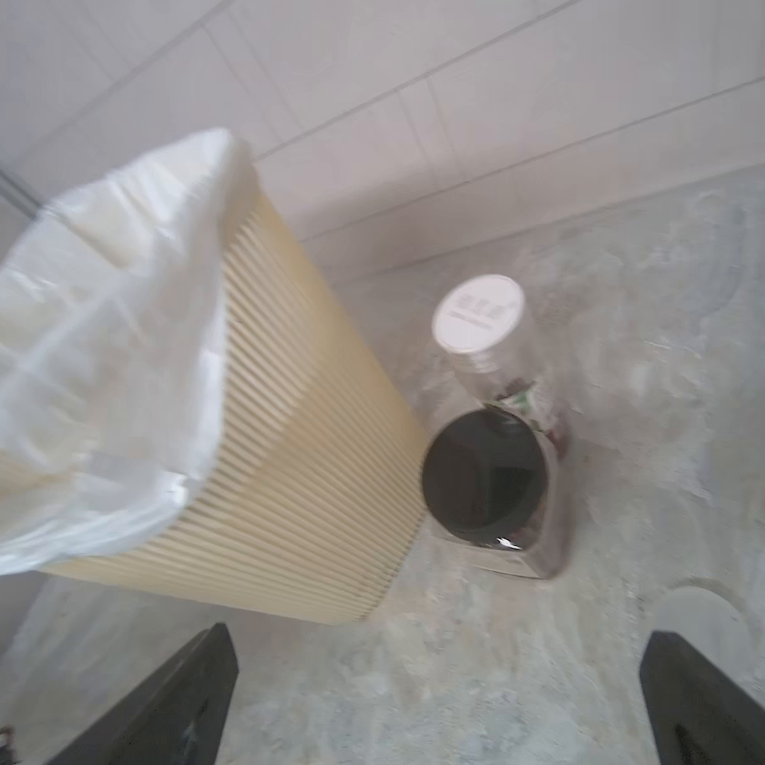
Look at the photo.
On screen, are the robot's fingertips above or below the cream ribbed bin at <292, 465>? below
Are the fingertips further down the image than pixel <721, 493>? yes
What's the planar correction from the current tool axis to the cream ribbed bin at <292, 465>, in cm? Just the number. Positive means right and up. -9.2, -6.2
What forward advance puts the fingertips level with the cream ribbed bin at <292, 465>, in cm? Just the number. 16.1
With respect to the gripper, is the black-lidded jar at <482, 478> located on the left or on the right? right
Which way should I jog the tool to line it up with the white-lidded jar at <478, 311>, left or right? right
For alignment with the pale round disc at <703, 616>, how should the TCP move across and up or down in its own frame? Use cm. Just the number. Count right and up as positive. 17.5, -15.4
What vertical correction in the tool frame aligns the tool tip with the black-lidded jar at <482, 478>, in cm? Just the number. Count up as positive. -8.0
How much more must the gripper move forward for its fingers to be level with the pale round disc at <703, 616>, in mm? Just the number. 134
